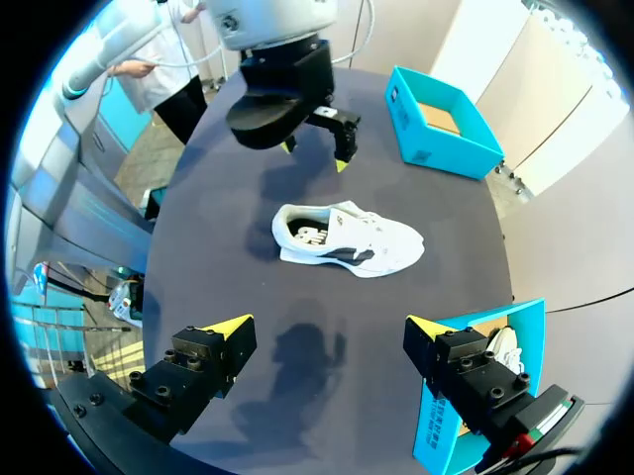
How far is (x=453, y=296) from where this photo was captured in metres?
0.412

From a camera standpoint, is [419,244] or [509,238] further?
[509,238]

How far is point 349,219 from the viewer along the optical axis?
336 mm

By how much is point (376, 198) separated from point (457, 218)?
0.232 metres

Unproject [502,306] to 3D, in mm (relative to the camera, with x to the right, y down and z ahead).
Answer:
(480, 175, 417)

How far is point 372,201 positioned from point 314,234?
171 mm

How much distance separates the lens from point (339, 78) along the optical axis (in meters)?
0.644

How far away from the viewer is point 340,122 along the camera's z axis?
7.39 inches

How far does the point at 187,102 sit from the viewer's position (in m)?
0.654

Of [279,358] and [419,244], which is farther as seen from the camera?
[419,244]

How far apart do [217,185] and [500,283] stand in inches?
31.28

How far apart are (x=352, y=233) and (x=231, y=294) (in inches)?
10.21

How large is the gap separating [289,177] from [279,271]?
0.219 metres

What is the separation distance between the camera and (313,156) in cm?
49.0

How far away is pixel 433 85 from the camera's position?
0.542 metres

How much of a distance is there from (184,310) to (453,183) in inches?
29.70

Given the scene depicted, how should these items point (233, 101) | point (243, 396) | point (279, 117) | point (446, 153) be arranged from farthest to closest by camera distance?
point (233, 101)
point (446, 153)
point (243, 396)
point (279, 117)

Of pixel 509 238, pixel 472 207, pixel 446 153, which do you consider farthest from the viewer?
pixel 509 238

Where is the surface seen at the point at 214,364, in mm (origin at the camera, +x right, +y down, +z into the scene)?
(-45, 47, 62)

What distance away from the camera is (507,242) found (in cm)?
124.2

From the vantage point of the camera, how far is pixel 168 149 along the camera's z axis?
130.2 centimetres

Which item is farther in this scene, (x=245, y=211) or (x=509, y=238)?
(x=509, y=238)

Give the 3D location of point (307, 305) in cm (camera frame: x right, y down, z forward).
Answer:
(-4.3, 11.6, 38.0)
